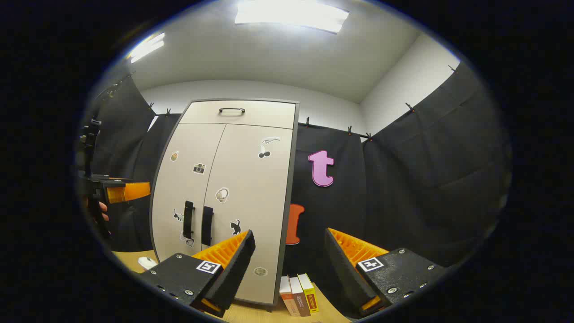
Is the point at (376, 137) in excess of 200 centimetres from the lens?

Nope

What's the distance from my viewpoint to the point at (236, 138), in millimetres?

498 millimetres

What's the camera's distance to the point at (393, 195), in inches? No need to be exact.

26 inches

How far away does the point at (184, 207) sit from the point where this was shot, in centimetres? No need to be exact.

35 centimetres

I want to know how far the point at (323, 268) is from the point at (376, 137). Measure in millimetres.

1167 millimetres

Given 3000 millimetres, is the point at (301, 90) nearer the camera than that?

Yep

